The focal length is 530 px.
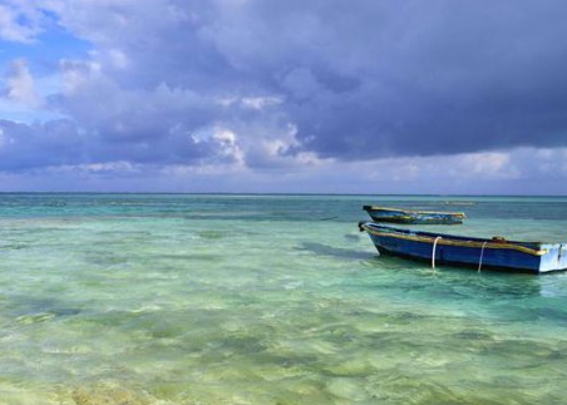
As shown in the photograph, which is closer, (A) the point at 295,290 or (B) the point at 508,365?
(B) the point at 508,365

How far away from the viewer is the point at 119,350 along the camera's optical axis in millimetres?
8403

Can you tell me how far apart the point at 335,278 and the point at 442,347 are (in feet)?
24.4

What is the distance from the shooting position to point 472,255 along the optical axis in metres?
16.9

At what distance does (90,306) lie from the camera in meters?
11.7

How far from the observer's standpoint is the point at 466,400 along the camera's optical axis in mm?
6358

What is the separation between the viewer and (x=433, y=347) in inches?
340

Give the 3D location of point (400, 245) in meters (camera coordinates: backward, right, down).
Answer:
(-19.20, 4.32, 1.58)

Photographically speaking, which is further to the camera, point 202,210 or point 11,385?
point 202,210

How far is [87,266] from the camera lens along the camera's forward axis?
1827 cm

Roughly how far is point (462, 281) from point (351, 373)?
923cm

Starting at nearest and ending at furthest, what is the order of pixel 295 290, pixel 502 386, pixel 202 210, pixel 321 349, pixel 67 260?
pixel 502 386, pixel 321 349, pixel 295 290, pixel 67 260, pixel 202 210

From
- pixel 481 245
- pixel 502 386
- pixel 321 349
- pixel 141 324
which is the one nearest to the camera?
pixel 502 386

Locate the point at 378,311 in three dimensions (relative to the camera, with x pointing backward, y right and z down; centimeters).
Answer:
(-1143, 207, 239)

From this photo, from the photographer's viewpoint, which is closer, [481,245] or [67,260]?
[481,245]

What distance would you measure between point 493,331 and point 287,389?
4.96m

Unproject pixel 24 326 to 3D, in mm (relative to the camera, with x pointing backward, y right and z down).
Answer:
(-9897, -4774, 2296)

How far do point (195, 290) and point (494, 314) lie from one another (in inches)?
290

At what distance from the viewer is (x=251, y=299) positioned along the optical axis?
501 inches

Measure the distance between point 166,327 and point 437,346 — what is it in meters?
4.88

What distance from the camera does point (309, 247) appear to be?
25.4 m

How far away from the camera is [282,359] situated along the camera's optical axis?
26.2 ft

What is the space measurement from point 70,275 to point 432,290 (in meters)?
10.7
